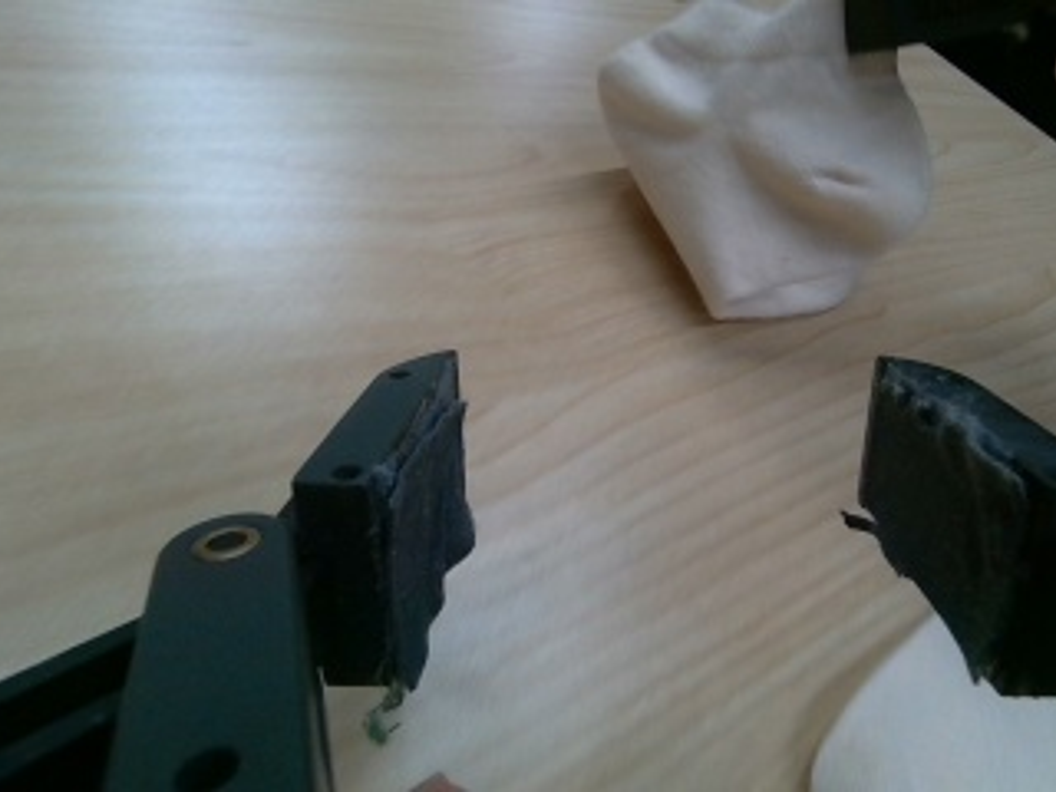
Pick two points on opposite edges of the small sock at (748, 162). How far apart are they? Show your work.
Physical span ≈ 6.9 cm
Opposite edges: (659, 214), (896, 78)
Span in pixels = sqrt((896 - 659)^2 + (214 - 78)^2) = 273 px
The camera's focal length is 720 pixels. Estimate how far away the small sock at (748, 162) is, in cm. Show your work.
Distance = focal length * physical span / span in pixels = 720 * 6.9 / 273 = 18.2 cm
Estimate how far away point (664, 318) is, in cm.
20.0
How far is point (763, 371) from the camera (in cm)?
20.0
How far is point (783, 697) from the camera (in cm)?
13.4
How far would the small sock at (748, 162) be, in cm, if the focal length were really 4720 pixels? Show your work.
Distance = focal length * physical span / span in pixels = 4720 * 6.9 / 273 = 119.3 cm
